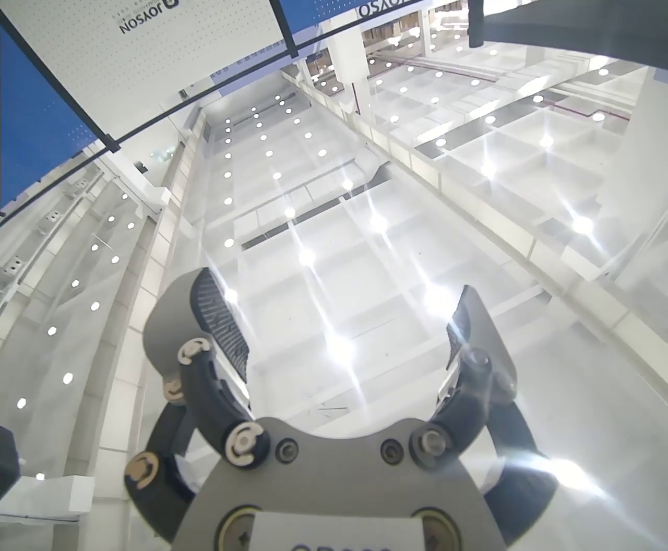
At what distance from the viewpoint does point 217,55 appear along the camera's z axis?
5.141 feet

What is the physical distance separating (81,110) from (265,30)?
133.4cm

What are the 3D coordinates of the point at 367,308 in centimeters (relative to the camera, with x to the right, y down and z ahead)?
(67.1, 84.6, 648.1)

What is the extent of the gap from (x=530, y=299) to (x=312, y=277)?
5417mm

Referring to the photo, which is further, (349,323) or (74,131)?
(349,323)

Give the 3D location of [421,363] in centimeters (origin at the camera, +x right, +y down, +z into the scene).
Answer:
(181.3, 200.0, 563.8)

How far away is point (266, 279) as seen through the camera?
757.0 centimetres

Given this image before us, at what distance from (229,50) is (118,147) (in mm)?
1050

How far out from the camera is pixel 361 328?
248.39 inches

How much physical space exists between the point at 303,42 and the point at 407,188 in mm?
7092

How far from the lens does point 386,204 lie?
8.087 m

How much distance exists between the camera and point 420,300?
6301 mm

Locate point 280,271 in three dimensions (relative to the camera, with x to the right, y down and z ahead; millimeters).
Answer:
(-1854, -137, 7623)

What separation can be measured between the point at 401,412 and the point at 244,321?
15.321ft

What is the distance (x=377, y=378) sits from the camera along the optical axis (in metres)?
5.709

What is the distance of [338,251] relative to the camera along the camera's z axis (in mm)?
7544

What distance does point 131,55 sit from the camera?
1414 mm

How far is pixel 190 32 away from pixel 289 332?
19.538 ft

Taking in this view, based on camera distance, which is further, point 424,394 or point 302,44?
point 424,394

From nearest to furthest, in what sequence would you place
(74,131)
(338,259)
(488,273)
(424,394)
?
(74,131), (424,394), (488,273), (338,259)

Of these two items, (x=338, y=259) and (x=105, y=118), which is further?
(x=338, y=259)

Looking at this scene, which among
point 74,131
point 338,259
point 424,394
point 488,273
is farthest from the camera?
point 338,259

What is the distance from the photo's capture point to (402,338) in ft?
19.600
